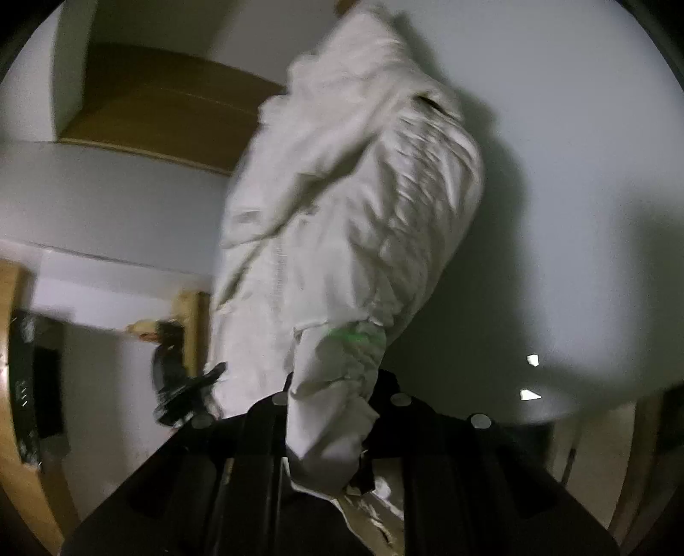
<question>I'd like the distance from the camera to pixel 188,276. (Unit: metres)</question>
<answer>0.936 metres</answer>
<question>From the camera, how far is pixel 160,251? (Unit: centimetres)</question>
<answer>89.1 centimetres</answer>
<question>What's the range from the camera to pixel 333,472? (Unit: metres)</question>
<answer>0.070 metres</answer>
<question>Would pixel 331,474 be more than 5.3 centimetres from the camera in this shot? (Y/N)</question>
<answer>Y</answer>
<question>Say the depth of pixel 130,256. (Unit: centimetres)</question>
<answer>79.8 centimetres</answer>
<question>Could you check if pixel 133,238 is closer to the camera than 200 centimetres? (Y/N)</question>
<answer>Y</answer>
